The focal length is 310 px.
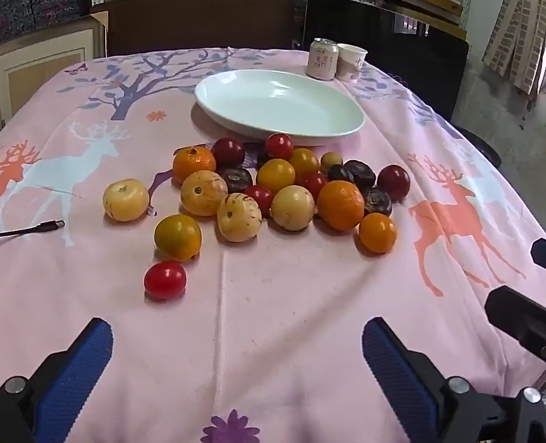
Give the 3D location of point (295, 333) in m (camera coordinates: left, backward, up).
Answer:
(-0.017, -0.206, -0.079)

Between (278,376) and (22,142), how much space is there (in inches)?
17.87

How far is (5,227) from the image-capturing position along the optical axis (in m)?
0.220

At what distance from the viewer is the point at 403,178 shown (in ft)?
1.077

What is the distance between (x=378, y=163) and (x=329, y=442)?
34.5cm

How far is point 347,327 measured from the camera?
212 mm

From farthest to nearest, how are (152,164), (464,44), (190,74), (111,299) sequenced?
(464,44)
(190,74)
(152,164)
(111,299)

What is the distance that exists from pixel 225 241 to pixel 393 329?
0.159m

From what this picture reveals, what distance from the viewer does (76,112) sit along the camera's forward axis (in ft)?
1.307

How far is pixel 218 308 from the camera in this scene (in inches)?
8.42

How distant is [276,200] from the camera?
0.271m

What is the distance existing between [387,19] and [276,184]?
1.343 m

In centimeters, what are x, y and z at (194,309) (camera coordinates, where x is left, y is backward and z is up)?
(5.6, -21.0, -6.4)

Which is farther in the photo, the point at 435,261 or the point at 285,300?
the point at 435,261

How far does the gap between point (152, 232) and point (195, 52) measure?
0.607m

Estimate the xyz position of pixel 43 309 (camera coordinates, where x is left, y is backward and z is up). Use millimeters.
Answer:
(174, -178, -67)

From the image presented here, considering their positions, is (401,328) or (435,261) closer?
(401,328)

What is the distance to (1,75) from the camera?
84.8 cm

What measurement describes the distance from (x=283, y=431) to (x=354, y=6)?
146.3 centimetres

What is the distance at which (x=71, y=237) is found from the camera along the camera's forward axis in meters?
0.234

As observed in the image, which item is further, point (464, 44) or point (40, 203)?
point (464, 44)

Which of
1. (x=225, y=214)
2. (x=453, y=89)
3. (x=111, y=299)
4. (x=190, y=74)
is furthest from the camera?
(x=453, y=89)

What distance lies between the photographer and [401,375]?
0.080 m
